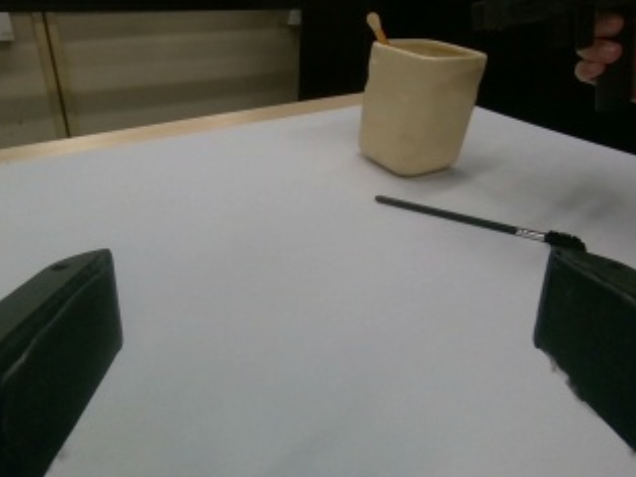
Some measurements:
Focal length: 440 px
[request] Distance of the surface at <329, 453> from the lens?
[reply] 7.3 in.
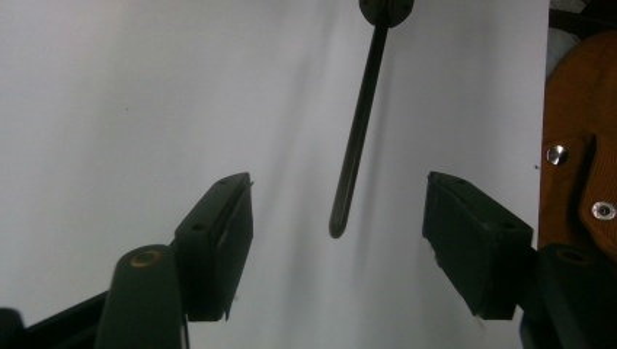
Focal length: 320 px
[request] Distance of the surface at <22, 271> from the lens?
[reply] 6.4 in.
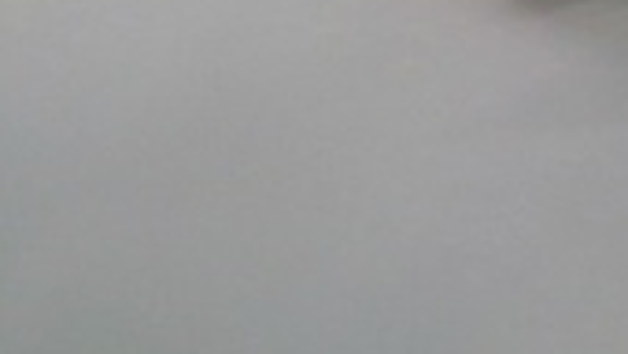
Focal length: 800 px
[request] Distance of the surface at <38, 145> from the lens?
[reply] 10.8 in.
